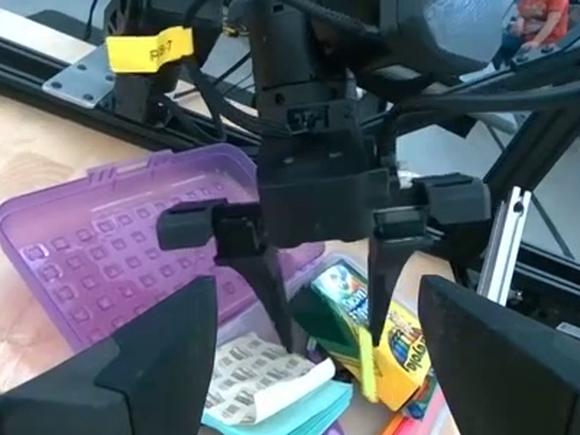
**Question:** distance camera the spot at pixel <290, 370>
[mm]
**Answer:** The range from the camera to the spot at pixel <290, 370> is 275 millimetres.

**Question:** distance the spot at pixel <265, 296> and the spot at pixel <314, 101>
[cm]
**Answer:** The vector from the spot at pixel <265, 296> to the spot at pixel <314, 101> has a length of 11.5 centimetres.

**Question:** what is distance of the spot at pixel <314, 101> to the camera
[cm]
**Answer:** The depth of the spot at pixel <314, 101> is 22.8 centimetres.

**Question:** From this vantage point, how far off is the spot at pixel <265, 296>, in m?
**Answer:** The depth of the spot at pixel <265, 296> is 0.273 metres.

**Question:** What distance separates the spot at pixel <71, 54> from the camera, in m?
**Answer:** In camera coordinates, the spot at pixel <71, 54> has a depth of 0.520 metres.

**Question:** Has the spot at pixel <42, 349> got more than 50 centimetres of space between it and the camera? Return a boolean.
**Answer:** false

